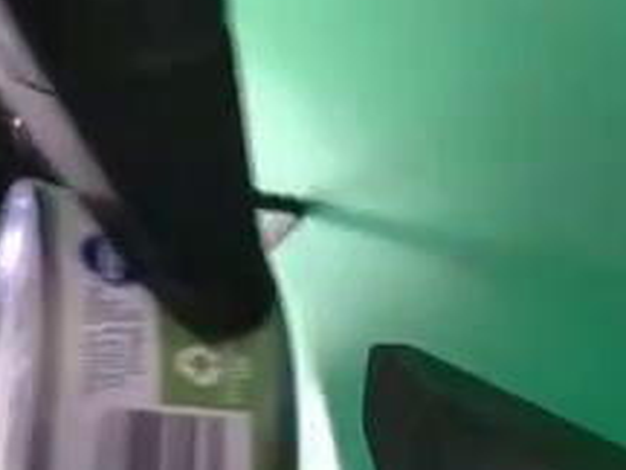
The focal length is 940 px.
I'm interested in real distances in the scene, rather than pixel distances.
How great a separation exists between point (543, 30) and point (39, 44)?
0.863 ft

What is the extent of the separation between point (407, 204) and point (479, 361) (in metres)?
0.074

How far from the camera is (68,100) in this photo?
0.116m

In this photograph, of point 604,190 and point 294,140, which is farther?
point 294,140

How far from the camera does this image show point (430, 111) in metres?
0.393

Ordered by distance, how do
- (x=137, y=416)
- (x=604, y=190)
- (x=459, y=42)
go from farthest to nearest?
1. (x=459, y=42)
2. (x=604, y=190)
3. (x=137, y=416)

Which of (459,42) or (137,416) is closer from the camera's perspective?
(137,416)

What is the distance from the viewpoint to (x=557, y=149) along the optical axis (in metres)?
0.338

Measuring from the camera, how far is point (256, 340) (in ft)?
0.403

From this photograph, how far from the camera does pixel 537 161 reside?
34.6 centimetres

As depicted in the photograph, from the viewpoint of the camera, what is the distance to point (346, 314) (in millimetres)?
424

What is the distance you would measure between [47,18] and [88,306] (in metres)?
0.037

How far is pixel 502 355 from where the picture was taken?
349 millimetres

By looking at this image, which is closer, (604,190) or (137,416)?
(137,416)

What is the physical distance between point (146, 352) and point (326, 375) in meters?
0.322

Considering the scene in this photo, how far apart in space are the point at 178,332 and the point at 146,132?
0.026 m

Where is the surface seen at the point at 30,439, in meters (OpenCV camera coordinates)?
(-0.033, 0.024, 0.105)

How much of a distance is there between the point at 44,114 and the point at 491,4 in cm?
27.9

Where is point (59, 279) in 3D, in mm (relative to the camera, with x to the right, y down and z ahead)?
(-32, 6, 116)

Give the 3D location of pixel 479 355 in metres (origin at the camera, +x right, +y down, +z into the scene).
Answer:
(0.056, 0.043, 0.358)

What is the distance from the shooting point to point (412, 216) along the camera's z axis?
39.5 cm

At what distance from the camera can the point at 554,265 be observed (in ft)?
1.097

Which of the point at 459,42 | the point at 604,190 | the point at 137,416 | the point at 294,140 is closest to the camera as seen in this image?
the point at 137,416
